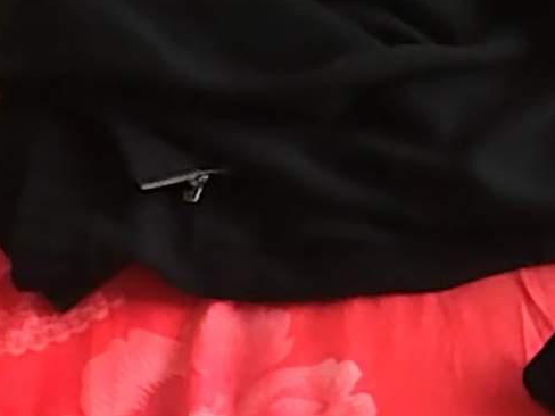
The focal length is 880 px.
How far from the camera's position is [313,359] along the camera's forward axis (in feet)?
1.998

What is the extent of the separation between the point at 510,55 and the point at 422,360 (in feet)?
0.756

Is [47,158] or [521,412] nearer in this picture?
[521,412]

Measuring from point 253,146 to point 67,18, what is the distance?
164 mm

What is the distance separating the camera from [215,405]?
58.2 cm

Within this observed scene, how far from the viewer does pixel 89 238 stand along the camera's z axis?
2.051 ft

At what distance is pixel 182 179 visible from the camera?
63.0 cm

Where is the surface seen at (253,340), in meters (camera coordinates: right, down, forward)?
(-0.017, 0.094, 0.623)

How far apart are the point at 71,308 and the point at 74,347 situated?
0.101 feet

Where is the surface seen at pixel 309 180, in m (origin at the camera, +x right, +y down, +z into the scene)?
(0.023, -0.020, 0.637)

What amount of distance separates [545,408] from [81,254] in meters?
0.331

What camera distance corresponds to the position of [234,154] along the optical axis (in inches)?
24.84

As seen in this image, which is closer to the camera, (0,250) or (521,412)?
(521,412)

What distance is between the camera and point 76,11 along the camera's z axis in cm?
64.8

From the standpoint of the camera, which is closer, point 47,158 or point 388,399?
point 388,399

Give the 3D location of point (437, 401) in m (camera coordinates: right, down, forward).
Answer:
(0.106, 0.129, 0.578)

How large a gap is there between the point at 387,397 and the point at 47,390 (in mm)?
231

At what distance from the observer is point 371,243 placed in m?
0.627

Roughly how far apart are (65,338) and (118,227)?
87mm

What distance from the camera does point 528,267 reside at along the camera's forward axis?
620 millimetres

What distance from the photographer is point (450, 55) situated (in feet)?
2.144
